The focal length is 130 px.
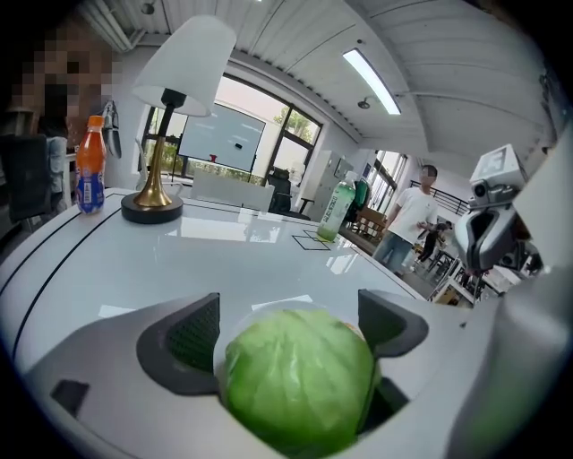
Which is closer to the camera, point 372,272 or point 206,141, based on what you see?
point 372,272

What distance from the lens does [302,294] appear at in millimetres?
177

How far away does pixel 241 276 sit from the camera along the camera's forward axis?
168mm

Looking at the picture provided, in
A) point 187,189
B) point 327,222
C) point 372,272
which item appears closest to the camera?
point 372,272

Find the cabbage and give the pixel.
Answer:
[300,377]

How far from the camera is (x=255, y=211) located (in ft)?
1.454

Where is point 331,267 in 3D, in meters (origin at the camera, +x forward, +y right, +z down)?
(0.273, 0.090, 0.082)

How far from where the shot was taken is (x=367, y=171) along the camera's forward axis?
413.1 cm

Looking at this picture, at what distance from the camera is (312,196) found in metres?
3.029

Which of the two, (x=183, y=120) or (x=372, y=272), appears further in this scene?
(x=183, y=120)

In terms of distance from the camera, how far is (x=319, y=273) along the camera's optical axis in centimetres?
23.7

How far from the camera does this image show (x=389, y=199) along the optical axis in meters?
6.454

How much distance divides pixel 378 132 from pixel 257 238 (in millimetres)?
4142

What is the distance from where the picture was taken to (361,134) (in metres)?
3.180

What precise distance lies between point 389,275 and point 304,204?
2.065m

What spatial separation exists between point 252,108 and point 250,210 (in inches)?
123.18

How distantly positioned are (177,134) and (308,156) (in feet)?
9.861

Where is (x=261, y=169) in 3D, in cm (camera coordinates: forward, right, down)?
(296.0, -63.5, -138.0)
